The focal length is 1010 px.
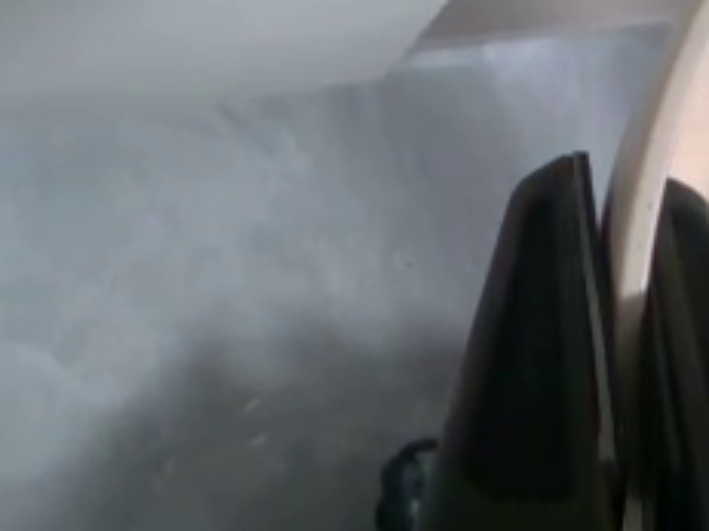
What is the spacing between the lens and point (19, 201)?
2.417 ft

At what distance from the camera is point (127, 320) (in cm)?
74.9

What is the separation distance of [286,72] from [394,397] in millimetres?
278

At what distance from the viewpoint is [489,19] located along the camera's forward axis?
2.558 feet

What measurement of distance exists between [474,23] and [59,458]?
0.437m

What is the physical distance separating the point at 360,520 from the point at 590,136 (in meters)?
0.370

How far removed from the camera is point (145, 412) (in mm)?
749

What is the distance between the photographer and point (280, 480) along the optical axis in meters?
0.769

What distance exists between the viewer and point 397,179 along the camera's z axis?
80.3 centimetres

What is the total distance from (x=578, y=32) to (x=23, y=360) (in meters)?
0.497

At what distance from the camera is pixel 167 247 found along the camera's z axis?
0.758 metres

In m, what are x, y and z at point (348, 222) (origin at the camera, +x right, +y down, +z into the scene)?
(-0.002, -0.033, 0.792)

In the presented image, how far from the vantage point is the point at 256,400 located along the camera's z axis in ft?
2.518

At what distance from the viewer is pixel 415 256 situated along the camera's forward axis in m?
0.802

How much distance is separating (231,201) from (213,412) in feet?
0.513

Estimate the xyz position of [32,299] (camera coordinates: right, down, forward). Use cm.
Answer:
(-21.6, 2.3, 73.6)

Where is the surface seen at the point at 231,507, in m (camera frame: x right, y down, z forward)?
(-0.086, 0.178, 0.761)
